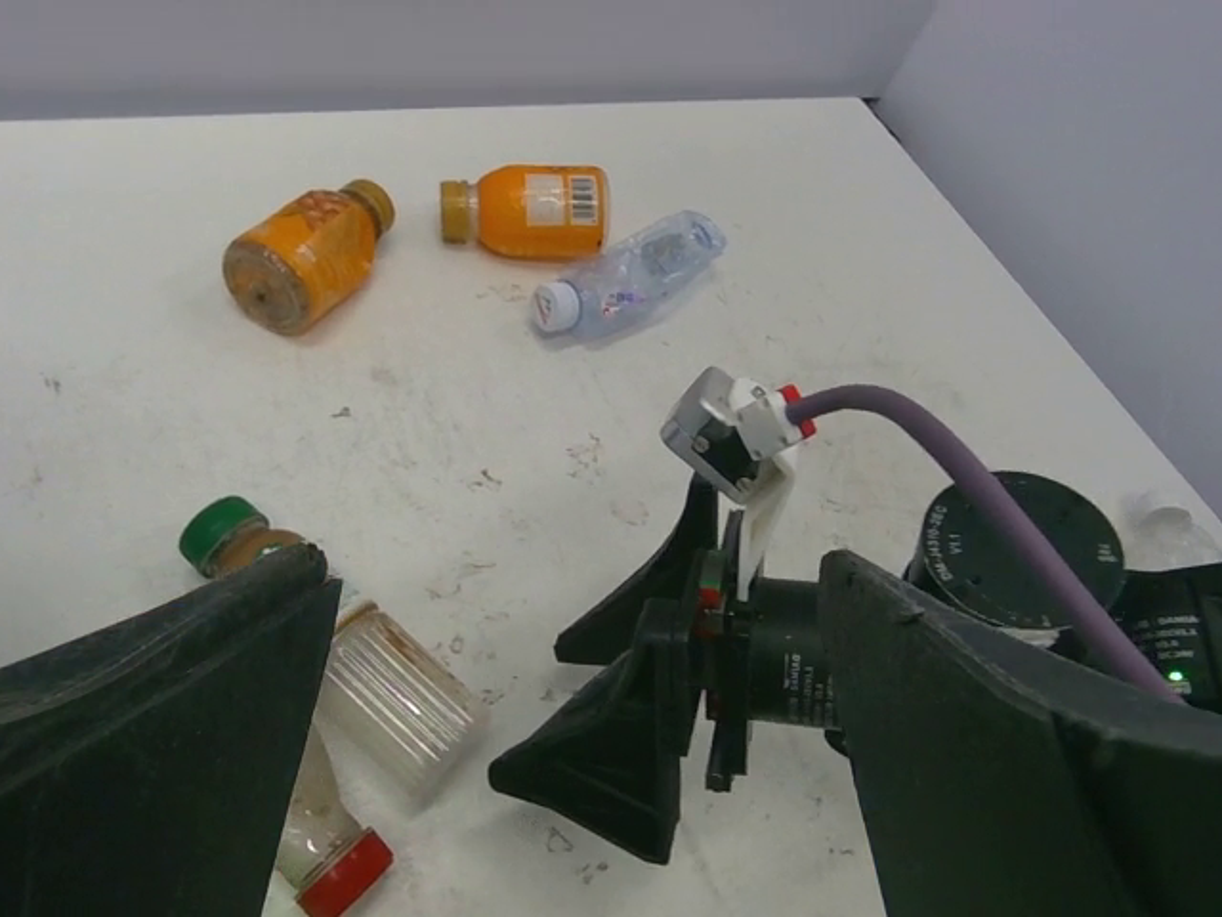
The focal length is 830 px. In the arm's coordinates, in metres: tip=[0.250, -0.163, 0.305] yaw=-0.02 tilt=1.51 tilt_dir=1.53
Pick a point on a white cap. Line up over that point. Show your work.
White cap: pixel (554, 300)
Spot straight below the gripper: (395, 857)
Gap right in the image ≈ 0.047 m
Gap up in the image ≈ 0.333 m
Image right, in the arm's axes = (cos(yaw), sin(yaw)) = (cos(-0.02), sin(-0.02)) = (1.000, -0.020)
Image up, in the arm's axes = (-sin(yaw), cos(yaw)) = (0.020, 1.000)
Move = gap right × image right + gap up × image up = 0.047 × (1.000, -0.020) + 0.333 × (0.020, 1.000) = (0.054, 0.332) m
Goal = tip + move = (0.250, -0.163) + (0.054, 0.332) = (0.304, 0.169) m
Length of the move = √(0.054² + 0.332²) = 0.336 m
Lined up to begin with (within 0.02 m)? 0.336 ≥ 0.02, so no
